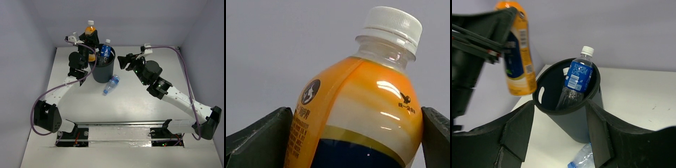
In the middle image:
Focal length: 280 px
**I want to know how far point [338, 120] is from the orange bottle at [350, 120].**
0.004 metres

**From where the camera stands, is point [345, 2] or the orange bottle at [350, 120] closer?
A) the orange bottle at [350, 120]
B) point [345, 2]**
A

**Give the depth of point [338, 93] relative to the camera.
A) 0.052 metres
B) 0.024 metres
C) 0.112 metres
D) 0.242 metres**
C

